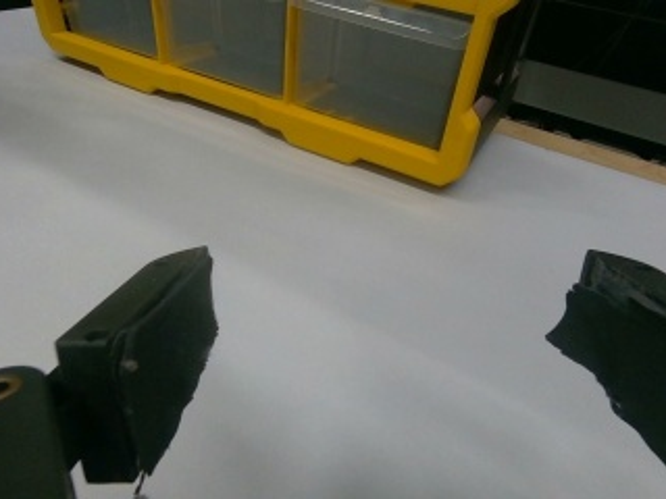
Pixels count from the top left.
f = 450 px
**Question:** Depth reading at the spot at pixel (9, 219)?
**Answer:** Estimated at 0.238 metres.

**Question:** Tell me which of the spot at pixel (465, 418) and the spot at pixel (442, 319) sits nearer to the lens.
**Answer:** The spot at pixel (465, 418) is in front.

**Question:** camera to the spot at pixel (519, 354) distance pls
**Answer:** It's roughly 0.196 metres from the lens.

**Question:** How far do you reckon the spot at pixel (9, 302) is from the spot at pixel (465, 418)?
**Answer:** About 0.194 metres, straight-line.

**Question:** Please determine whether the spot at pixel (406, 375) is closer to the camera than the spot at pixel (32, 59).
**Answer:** yes

